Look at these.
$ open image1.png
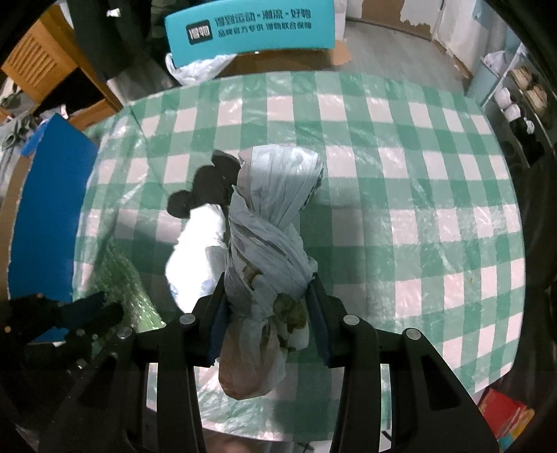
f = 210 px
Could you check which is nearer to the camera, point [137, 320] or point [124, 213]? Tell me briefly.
Closer: point [137, 320]

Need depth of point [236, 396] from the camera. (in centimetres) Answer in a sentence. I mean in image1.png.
That's 9 centimetres.

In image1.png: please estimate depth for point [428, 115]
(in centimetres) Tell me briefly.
Close to 19 centimetres.

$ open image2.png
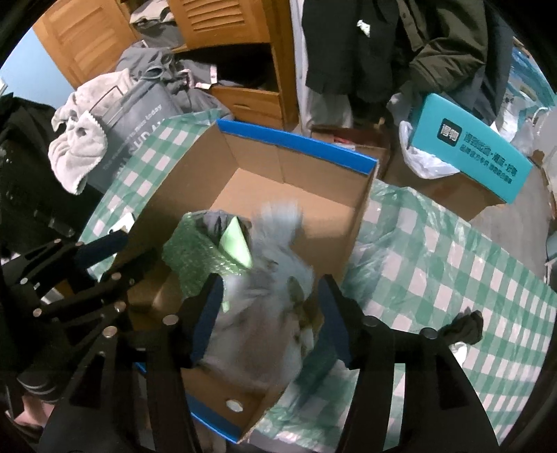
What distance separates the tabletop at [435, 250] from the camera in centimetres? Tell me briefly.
24 centimetres or so.

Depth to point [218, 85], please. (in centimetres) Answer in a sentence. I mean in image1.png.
It's about 23 centimetres away.

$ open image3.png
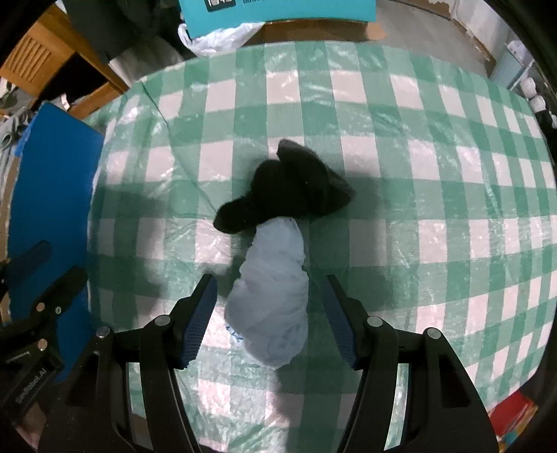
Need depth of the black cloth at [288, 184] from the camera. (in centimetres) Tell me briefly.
12 centimetres from the camera.

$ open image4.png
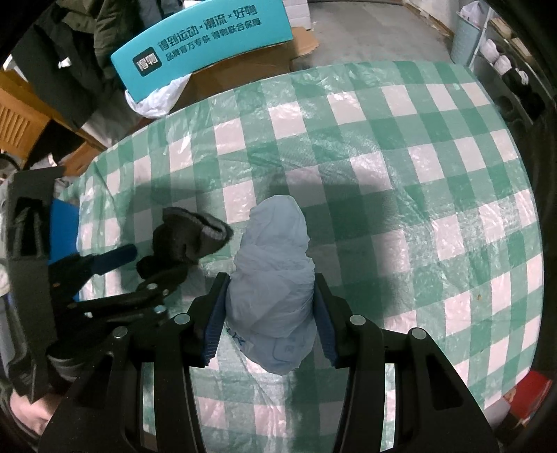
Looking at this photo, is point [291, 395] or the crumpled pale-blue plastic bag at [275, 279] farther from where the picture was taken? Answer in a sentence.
It's point [291, 395].

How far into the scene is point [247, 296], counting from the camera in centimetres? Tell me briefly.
Looks like 10 centimetres.

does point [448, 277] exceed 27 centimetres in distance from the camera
no

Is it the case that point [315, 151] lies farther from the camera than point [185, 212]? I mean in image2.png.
no

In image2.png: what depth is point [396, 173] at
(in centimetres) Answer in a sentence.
The depth is 54 centimetres.

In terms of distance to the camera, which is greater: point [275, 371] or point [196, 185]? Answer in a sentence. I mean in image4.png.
My answer is point [196, 185].

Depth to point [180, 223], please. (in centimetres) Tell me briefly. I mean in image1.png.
Close to 21 centimetres.

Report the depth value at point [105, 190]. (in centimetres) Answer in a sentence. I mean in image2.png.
I'd say 45 centimetres.

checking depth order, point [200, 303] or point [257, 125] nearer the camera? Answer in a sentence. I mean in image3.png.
Point [200, 303] is nearer the lens.

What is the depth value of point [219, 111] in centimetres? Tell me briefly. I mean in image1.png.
Approximately 23 centimetres.

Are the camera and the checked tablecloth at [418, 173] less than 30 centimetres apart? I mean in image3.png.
yes

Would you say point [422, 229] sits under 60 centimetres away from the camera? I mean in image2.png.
yes

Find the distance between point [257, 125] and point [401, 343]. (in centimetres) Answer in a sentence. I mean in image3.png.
I'd say 18 centimetres.

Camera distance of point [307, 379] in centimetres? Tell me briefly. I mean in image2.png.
21 centimetres from the camera.

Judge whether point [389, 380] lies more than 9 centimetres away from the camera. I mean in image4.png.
yes

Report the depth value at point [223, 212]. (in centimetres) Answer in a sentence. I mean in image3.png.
The camera is 14 centimetres from point [223, 212].

